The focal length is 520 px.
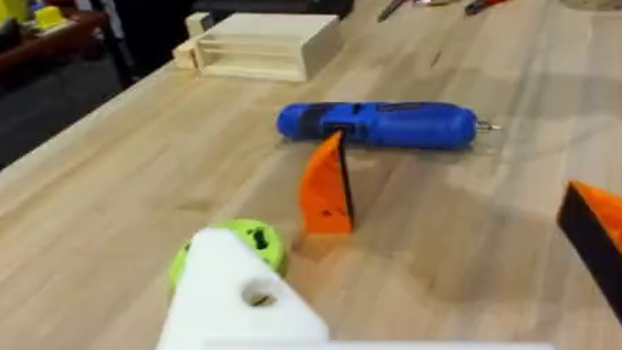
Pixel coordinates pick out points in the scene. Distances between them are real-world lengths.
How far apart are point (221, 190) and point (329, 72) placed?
266mm

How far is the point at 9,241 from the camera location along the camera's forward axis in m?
0.506

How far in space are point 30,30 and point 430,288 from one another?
1511 millimetres

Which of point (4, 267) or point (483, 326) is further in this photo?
point (4, 267)

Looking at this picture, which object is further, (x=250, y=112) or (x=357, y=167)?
(x=250, y=112)

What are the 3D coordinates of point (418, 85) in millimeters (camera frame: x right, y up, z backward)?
(132, 109, -625)

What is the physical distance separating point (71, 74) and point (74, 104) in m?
0.540

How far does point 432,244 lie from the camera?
40.6cm

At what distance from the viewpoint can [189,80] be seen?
0.761m

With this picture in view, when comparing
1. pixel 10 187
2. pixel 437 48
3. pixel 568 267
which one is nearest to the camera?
pixel 568 267

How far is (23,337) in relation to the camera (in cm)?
39.9

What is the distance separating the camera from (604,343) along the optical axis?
315mm

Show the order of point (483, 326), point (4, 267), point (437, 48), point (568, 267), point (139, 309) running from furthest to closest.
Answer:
point (437, 48) > point (4, 267) > point (139, 309) > point (568, 267) > point (483, 326)

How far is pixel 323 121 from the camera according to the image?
0.529 metres

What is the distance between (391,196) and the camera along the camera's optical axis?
1.515 ft

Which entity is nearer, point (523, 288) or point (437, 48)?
point (523, 288)

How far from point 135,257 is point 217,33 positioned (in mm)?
403

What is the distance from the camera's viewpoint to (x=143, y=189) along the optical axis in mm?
540

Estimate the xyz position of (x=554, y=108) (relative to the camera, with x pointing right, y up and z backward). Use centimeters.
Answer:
(25.7, 7.0, -53.4)

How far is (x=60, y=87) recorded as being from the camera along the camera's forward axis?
10.860ft

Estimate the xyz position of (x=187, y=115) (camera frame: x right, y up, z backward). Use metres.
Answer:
(-0.158, 0.077, -0.665)

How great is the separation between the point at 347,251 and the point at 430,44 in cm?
41.5

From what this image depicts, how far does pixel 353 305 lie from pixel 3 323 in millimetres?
277
